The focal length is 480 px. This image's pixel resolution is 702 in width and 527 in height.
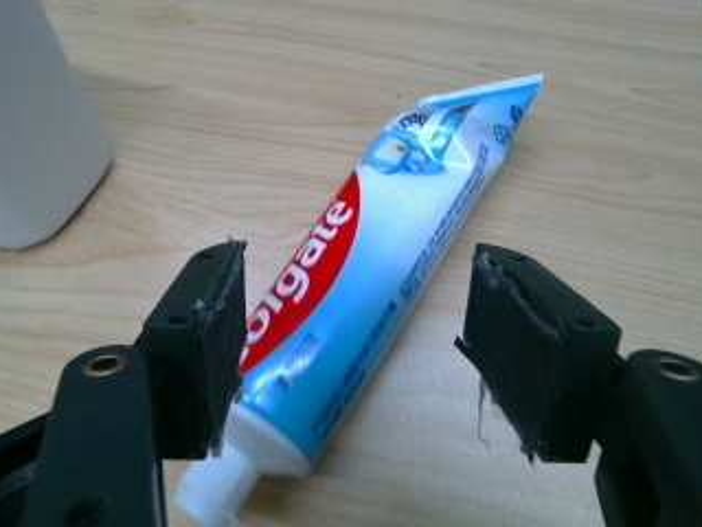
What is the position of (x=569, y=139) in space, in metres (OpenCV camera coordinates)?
(0.101, -0.058, 0.229)

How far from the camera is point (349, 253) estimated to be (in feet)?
0.489

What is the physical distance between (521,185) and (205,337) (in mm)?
176

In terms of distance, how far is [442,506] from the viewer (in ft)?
0.462

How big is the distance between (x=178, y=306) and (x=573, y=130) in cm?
21.7

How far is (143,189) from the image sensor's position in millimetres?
208

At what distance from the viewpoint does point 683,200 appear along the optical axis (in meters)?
0.208

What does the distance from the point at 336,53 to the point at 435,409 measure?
202mm

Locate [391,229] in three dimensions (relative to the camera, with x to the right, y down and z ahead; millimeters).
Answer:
(13, -11, 158)

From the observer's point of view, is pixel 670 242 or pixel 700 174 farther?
pixel 700 174

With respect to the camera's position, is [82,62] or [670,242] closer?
[670,242]

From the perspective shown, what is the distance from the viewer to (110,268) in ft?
0.605

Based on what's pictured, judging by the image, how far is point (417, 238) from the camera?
6.29 inches

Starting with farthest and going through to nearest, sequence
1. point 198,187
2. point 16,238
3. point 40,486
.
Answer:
point 198,187
point 16,238
point 40,486

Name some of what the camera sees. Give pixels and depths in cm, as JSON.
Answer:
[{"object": "tube", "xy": [369, 264], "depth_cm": 14.8}]

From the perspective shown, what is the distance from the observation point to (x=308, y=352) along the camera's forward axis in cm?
12.9

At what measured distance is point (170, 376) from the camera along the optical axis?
0.072 metres

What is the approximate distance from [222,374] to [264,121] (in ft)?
0.583
